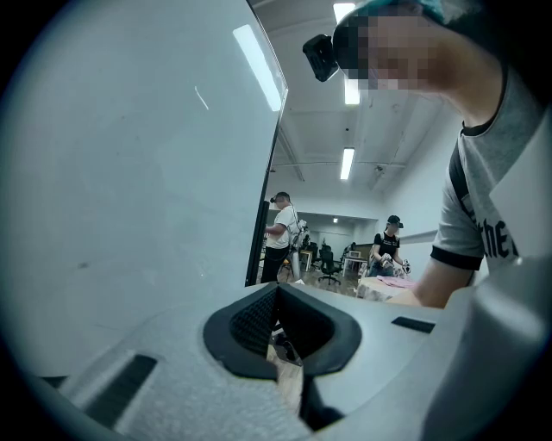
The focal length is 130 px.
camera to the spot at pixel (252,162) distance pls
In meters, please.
0.316 meters.

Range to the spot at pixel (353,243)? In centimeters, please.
428.7 centimeters.

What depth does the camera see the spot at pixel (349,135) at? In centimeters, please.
234.6 centimeters.

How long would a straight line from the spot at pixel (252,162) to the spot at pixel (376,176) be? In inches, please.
168.7 inches.

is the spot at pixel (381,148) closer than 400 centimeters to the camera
Yes.

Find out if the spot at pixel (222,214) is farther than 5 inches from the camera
Yes.

